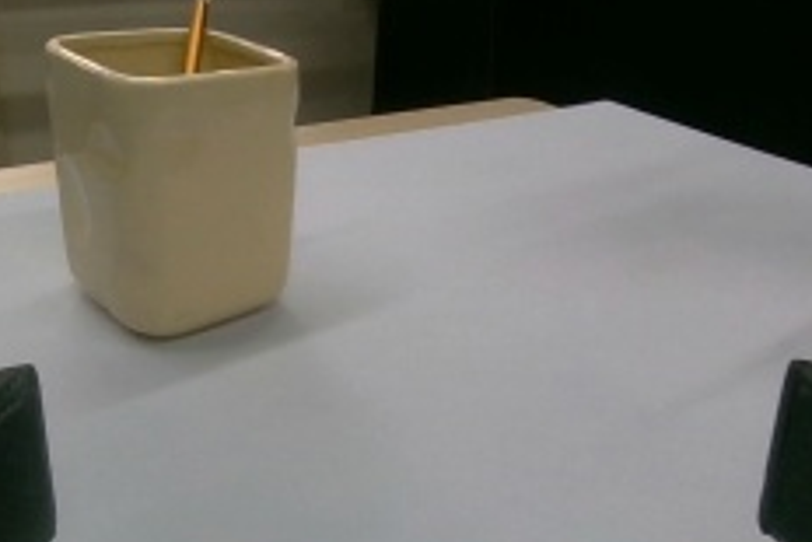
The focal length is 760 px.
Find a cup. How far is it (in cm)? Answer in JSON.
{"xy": [169, 187], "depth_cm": 28.2}
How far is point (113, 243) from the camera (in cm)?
30.0
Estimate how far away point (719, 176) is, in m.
0.561
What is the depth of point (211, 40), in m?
0.338
